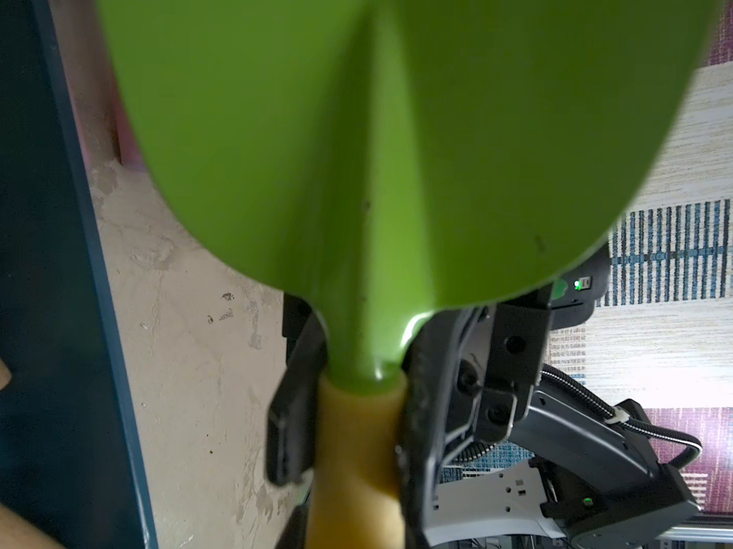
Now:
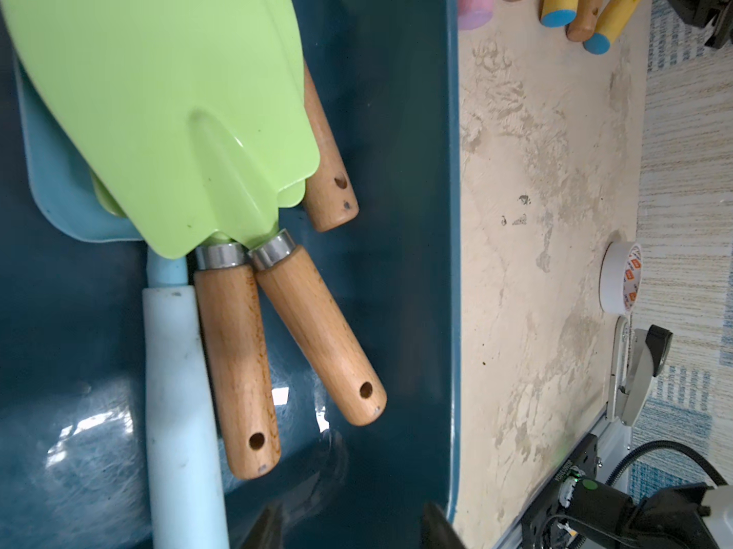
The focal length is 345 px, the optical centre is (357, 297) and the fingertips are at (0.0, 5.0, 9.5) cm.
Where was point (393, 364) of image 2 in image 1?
[84, 517]
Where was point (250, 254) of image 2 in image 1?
out of view
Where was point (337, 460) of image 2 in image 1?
out of view
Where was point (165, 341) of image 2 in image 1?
out of view
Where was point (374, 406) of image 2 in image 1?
out of view
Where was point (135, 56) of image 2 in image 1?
out of view
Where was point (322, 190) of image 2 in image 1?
out of view
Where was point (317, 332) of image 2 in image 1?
out of view
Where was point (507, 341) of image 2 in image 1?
[232, 421]
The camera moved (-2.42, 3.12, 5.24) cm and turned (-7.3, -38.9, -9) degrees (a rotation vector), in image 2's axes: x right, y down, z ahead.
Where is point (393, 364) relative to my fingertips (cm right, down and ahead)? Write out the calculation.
Match in image 1: (84, 517)
Lens distortion: small
Corrected for the turn = (84, 517) rotated by (7.3, 38.9, 9) degrees = (347, 401)
Disparity in x = 347 - 393 = -46 px
Pixels from centre = 347 - 357 = -10 px
Depth = (focal length · move right - pixels from centre · move ahead) / disparity = (345 · (-2.42) - (-10) · 5.24) / (-46) = (-834.9 - (-52.4)) / (-46) = -782.5 / (-46) = 17.0 cm
Right of the camera ≈ 1.8 cm
Down from the camera ≈ 3.1 cm
Offset = (right, down, depth) - fingertips = (1.8, 3.1, 17.0) - (0.0, 5.0, 9.5) = (1.8, -1.9, 7.5) cm
Is that point where the fingertips would close? no
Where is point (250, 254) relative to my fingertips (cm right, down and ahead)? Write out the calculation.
Match in image 1: out of view, so can't triangulate
Depth by eye ≈ 13.0 cm
Right of the camera = (x - centre x) · depth / focal length = (250 - 357) · 13.0 / 345 = -4.0 cm
Down from the camera = (y - centre y) · depth / focal length = (254 - 297) · 13.0 / 345 = -1.6 cm
Offset = (right, down, depth) - fingertips = (-4.0, -1.6, 13.0) - (0.0, 5.0, 9.5) = (-4.0, -6.6, 3.5) cm
Is that point where the fingertips would close? no
